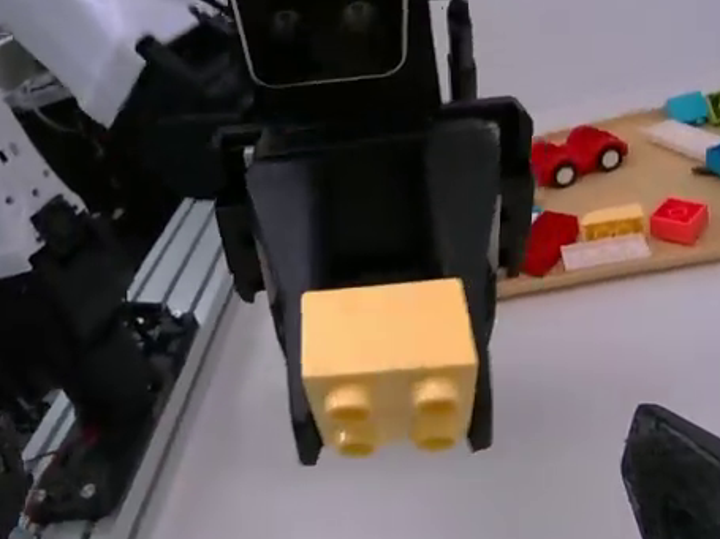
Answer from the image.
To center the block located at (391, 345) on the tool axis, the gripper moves 0.013 m right and 0.002 m up.
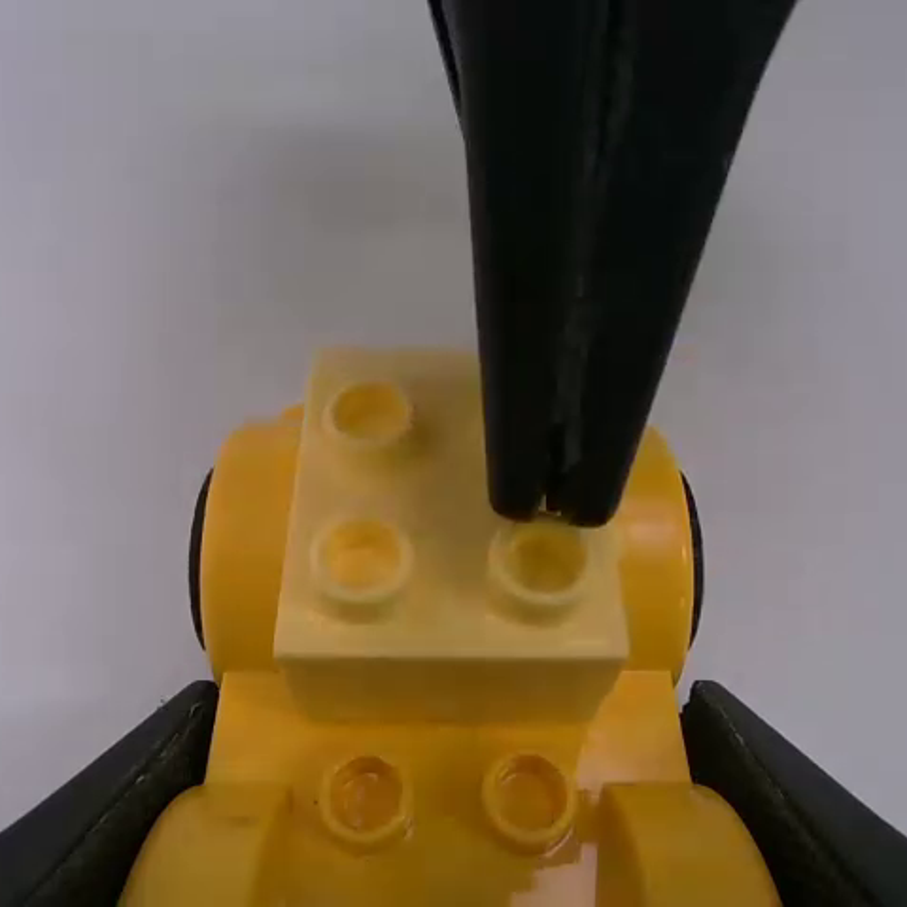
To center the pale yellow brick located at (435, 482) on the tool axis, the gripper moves 0.001 m left and 0.039 m up.
